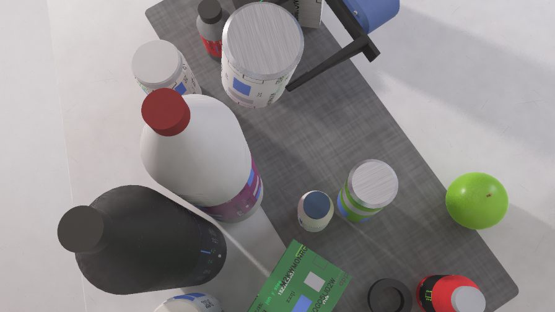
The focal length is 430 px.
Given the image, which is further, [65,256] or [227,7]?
[65,256]

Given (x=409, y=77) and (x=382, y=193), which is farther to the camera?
(x=409, y=77)

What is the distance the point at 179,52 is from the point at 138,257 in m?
0.30

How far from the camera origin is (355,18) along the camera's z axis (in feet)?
1.47

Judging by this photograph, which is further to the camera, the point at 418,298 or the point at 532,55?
the point at 532,55

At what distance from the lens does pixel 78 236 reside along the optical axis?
0.901 feet

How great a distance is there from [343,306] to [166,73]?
362mm

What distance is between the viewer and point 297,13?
1.900ft

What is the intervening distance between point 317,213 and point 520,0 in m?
0.47

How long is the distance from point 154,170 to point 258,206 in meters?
0.25

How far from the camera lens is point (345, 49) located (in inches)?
17.39

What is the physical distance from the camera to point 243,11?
1.266 feet

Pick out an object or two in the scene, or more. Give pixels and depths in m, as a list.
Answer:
- can (367, 190): 0.451 m
- bottle (449, 294): 0.458 m

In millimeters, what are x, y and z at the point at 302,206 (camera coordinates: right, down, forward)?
(29, 58, 498)

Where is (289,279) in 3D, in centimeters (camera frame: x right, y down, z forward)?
(1.0, 10.4, 36.5)

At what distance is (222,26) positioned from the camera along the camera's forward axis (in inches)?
22.54

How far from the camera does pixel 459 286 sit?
18.05 inches

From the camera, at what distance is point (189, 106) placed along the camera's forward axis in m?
0.32
